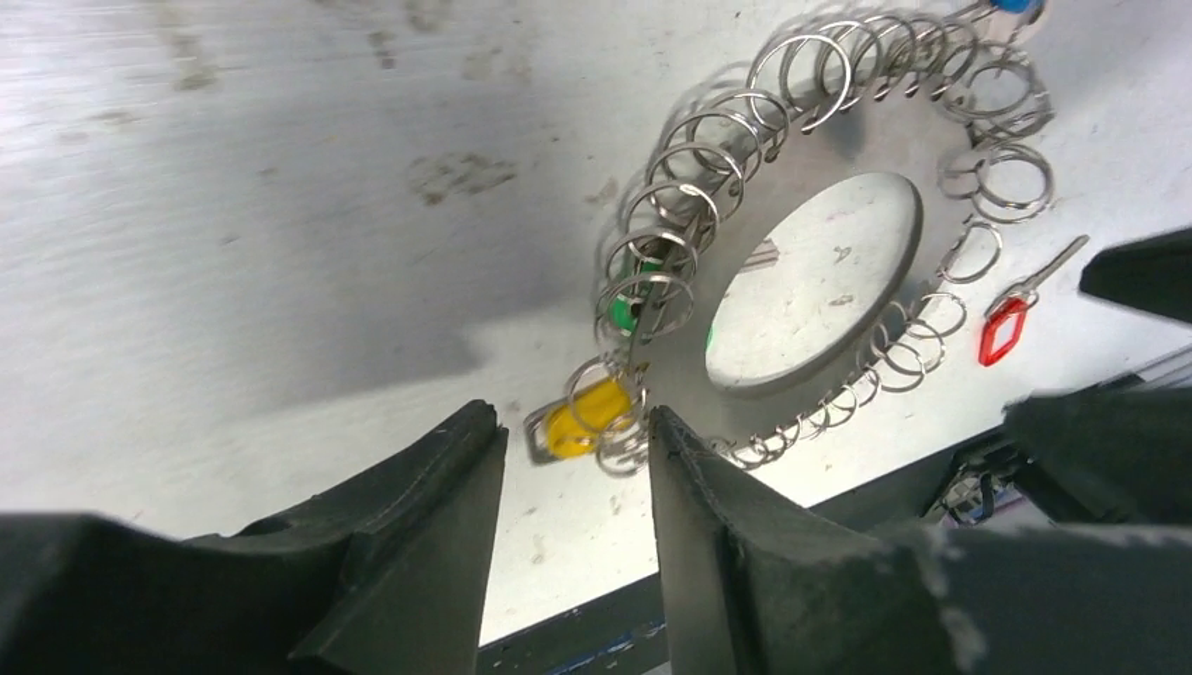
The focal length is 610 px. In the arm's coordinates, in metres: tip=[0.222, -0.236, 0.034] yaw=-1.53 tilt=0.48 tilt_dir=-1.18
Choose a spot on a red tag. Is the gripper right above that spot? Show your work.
Red tag: at (1004, 326)
Going straight down, the gripper lands at: (535, 352)
Gap right in the image ≈ 0.232 m
Gap up in the image ≈ -0.074 m (measured in the arm's xy plane; from this camera angle, the point appears above the landing spot)
Image right, in the arm's axes = (cos(yaw), sin(yaw)) = (cos(-1.53), sin(-1.53)) = (0.041, -0.999)
Image up, in the arm's axes = (-sin(yaw), cos(yaw)) = (0.999, 0.041)
Move = gap right × image right + gap up × image up = 0.232 × (0.041, -0.999) + (-0.074) × (0.999, 0.041) = (-0.064, -0.235) m
New position = tip + move = (0.222, -0.236) + (-0.064, -0.235) = (0.158, -0.471) m
Distance to move = √((-0.064)² + (-0.235)²) = 0.244 m
Lined up (within 0.02 m)? 0.244 ≥ 0.02, so no
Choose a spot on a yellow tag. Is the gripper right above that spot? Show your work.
Yellow tag: at (602, 401)
Going straight down, the gripper lands at: (535, 352)
Gap right in the image ≈ 0.020 m
Gap up in the image ≈ -0.028 m
Image right, in the arm's axes = (cos(yaw), sin(yaw)) = (cos(-1.53), sin(-1.53)) = (0.041, -0.999)
Image up, in the arm's axes = (-sin(yaw), cos(yaw)) = (0.999, 0.041)
Move = gap right × image right + gap up × image up = 0.020 × (0.041, -0.999) + (-0.028) × (0.999, 0.041) = (-0.027, -0.021) m
New position = tip + move = (0.222, -0.236) + (-0.027, -0.021) = (0.195, -0.257) m
Distance to move = √((-0.027)² + (-0.021)²) = 0.034 m
Lined up (within 0.02 m)? 0.034 ≥ 0.02, so no
